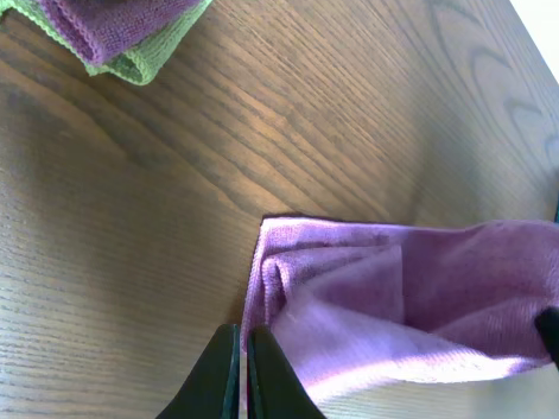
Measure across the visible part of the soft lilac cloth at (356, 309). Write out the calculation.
Real size ≈ 17.1 cm
Endpoints: (245, 308), (538, 312)
Size in the image = √((538 - 245)² + (312 - 308)²) = 293 px
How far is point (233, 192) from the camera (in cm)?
24.3
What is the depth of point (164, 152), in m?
0.215
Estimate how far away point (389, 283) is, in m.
0.307
